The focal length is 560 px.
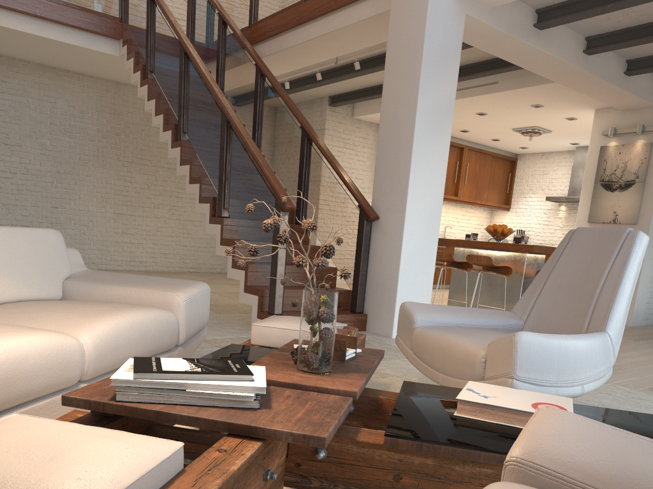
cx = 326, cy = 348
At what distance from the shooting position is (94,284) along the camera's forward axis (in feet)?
9.73

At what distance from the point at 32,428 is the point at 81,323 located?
123 cm

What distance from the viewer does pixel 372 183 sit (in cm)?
990

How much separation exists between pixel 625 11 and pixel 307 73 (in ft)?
12.1

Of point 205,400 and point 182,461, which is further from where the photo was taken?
point 205,400

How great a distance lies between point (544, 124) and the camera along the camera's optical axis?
866cm

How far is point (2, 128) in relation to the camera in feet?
25.3

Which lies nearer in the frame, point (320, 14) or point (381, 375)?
point (381, 375)

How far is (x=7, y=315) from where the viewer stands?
2.29 m

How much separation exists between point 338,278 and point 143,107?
4188 millimetres

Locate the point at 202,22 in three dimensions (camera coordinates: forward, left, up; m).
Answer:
(7.29, 1.63, 4.27)

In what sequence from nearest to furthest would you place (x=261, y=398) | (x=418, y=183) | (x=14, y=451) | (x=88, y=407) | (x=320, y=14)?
(x=14, y=451), (x=88, y=407), (x=261, y=398), (x=418, y=183), (x=320, y=14)

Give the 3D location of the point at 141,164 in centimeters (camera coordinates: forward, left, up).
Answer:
(894, 297, 295)

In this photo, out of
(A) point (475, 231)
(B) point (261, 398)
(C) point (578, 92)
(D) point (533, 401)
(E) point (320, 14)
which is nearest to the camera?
(B) point (261, 398)

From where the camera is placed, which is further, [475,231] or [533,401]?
[475,231]

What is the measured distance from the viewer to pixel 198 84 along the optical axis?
5.50 m

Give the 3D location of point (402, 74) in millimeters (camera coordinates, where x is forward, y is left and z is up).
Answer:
(4624, -634, 2281)

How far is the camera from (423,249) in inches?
193

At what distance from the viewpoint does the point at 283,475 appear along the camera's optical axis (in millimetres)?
1562

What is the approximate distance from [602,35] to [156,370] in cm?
609

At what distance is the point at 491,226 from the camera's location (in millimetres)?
6575

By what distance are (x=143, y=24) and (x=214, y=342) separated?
4.69 metres

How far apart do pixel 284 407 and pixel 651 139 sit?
747cm
